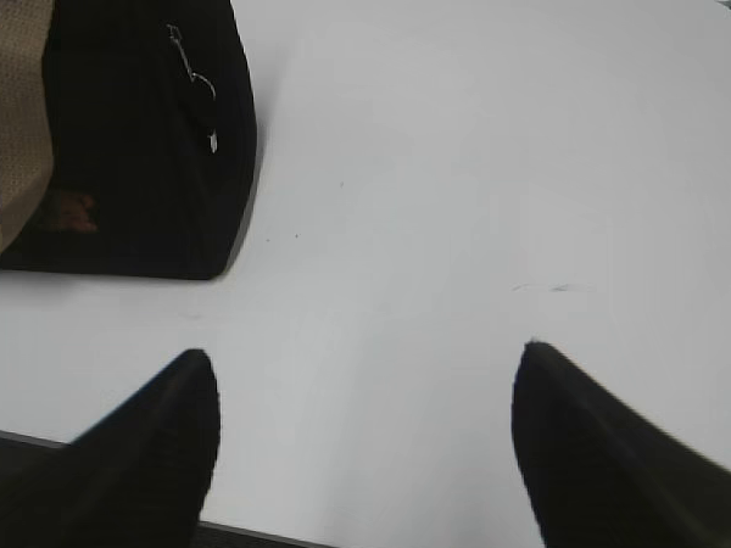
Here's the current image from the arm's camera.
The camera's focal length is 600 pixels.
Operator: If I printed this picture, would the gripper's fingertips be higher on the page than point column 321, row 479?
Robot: Yes.
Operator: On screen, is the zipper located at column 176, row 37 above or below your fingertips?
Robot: Above.
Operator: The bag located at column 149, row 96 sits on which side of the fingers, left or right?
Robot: Left.
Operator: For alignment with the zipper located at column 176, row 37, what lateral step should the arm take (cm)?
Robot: 9.2 centimetres left.
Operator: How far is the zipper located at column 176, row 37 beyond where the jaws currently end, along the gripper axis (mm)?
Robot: About 224 millimetres.
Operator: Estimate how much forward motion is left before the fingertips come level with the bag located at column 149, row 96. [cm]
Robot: About 19.9 centimetres.
